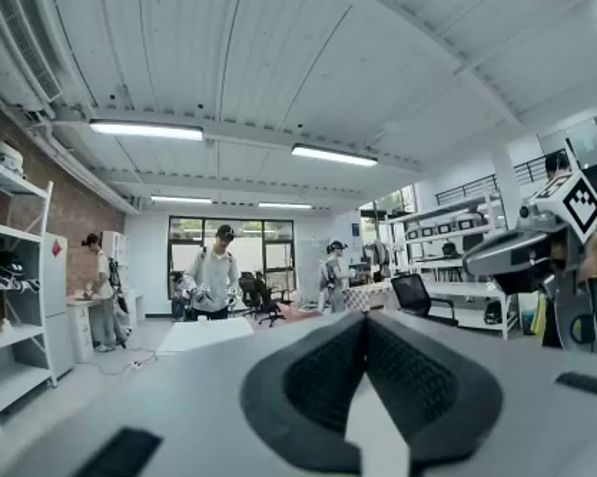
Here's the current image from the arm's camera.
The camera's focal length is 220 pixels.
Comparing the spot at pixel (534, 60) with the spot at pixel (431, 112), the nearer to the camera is the spot at pixel (534, 60).
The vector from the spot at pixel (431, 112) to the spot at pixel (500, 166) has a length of 1.3 m.
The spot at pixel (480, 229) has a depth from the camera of 2.1 m.
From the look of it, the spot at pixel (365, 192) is 4.9 m from the camera.
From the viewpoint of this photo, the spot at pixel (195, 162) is 3.5 m away.
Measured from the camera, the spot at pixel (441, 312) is 2.7 m away.
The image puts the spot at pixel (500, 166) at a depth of 2.0 m.
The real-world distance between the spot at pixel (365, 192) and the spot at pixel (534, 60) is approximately 4.2 m.
